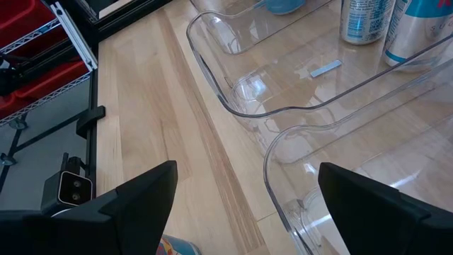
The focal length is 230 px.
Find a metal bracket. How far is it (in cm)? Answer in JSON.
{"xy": [95, 114], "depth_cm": 39.0}
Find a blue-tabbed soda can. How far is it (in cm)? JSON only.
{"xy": [420, 27], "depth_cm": 20.3}
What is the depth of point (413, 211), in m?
0.061
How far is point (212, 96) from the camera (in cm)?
33.0
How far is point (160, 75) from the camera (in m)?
0.403
